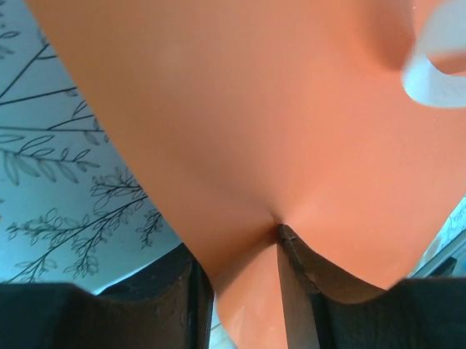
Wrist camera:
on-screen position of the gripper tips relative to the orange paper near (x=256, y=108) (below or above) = below
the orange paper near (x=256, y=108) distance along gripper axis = 2.6cm
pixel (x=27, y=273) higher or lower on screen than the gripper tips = lower
